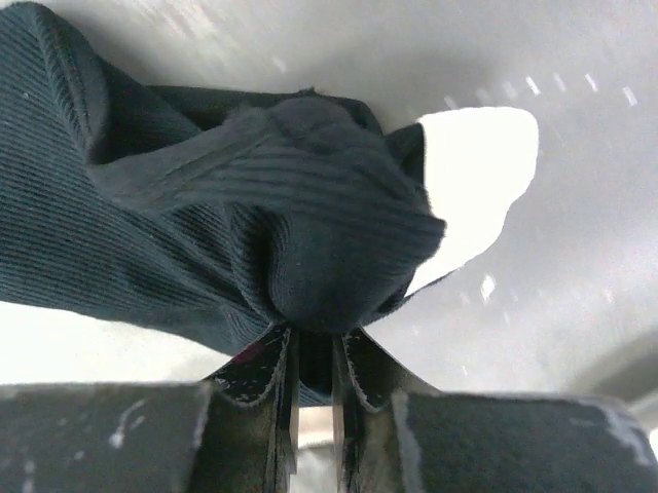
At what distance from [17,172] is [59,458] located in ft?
0.457

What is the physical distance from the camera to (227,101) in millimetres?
128

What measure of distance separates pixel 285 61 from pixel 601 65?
4.16 inches

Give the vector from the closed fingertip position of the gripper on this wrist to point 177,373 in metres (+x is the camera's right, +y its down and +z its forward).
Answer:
(-0.070, 0.040, 0.045)

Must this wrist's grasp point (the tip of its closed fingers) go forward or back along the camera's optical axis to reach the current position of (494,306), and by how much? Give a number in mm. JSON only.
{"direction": "forward", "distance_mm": 37}

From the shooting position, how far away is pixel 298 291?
0.111 meters

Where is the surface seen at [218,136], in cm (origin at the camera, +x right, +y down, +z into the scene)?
(-2.9, -3.0, 10.7)

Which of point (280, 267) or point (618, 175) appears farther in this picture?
point (618, 175)

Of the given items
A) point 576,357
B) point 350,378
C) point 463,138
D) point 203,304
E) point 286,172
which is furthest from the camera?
point 576,357

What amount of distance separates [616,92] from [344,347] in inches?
5.18

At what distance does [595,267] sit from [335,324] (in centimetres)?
13.6

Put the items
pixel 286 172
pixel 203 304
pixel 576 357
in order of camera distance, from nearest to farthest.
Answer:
pixel 286 172 < pixel 203 304 < pixel 576 357

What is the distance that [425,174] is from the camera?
122 mm

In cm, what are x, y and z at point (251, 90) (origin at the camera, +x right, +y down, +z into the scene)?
(-2.5, -5.1, 13.0)

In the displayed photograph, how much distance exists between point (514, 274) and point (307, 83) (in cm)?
12.0

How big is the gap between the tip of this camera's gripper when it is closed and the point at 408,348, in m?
0.070

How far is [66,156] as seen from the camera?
0.131m

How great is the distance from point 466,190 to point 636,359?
0.170m

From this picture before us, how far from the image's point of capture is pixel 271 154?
100mm

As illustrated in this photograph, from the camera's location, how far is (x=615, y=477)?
1.16 inches

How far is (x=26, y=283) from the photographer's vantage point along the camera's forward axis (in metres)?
0.143

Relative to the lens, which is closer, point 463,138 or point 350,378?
point 350,378

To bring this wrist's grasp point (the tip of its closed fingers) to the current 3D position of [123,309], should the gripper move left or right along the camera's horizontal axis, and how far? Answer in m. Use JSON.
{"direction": "left", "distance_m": 0.075}

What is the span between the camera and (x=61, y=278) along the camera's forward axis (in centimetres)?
14.5

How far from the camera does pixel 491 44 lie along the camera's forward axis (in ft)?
0.419

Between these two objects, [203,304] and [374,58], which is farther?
[203,304]

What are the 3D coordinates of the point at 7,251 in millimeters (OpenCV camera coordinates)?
(-111, 0, 138)
